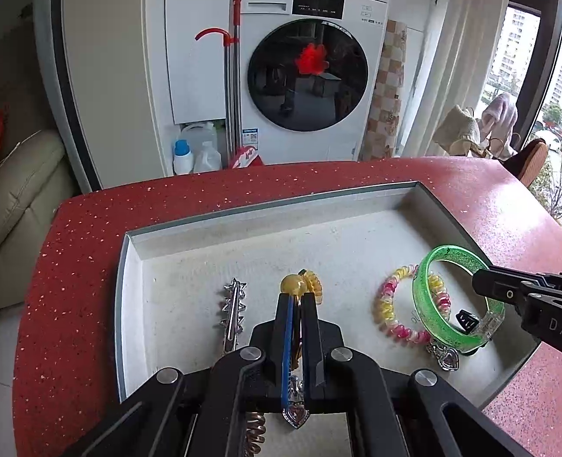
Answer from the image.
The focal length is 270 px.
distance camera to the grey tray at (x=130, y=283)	17.7 centimetres
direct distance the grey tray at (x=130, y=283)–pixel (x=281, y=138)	103.3 centimetres
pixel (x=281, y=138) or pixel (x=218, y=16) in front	Pixel (x=218, y=16)
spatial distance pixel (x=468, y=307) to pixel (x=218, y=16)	105.4 centimetres
